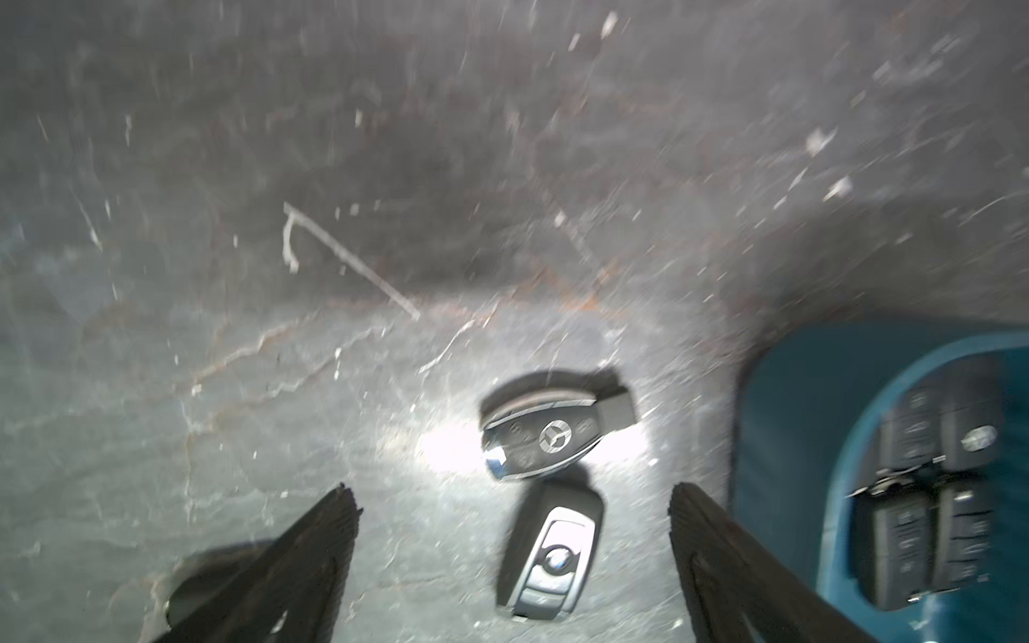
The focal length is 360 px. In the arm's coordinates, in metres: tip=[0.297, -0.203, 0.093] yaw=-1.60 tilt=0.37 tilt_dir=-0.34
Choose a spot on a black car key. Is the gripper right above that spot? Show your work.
Black car key: pixel (541, 432)
Where the gripper would land: (495, 406)
Error right in the picture ≈ 0.020 m
Error up in the picture ≈ -0.009 m
Picture right, in the arm's axes = (cos(yaw), sin(yaw)) = (cos(-1.60), sin(-1.60)) = (-0.029, -1.000)
Picture up, in the arm's axes = (-sin(yaw), cos(yaw)) = (1.000, -0.029)
Move = error right × picture right + error up × picture up = 0.020 × (-0.029, -1.000) + (-0.009) × (1.000, -0.029) = (-0.010, -0.020) m
Target = tip + move = (0.297, -0.203) + (-0.010, -0.020) = (0.287, -0.223) m
Length of the move = √((-0.010)² + (-0.020)²) = 0.022 m
Lined up (within 0.02 m)? 0.022 ≥ 0.02, so no
